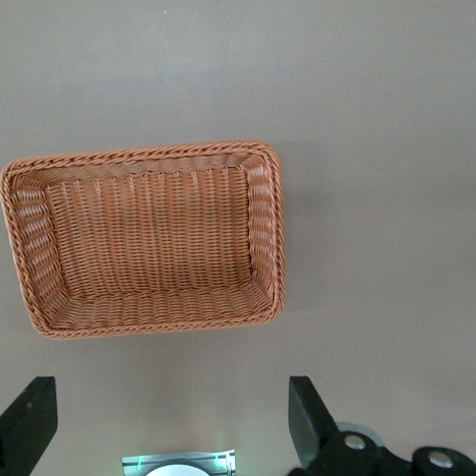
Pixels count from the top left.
At what distance from the camera does the brown basket appear? (in inches) -> Around 21.8 in
I'd like to know the width of the brown basket. (in inches) -> Around 9.3 in
Could you tell me how long the brown basket is in the real world? (in inches) -> Around 13.3 in
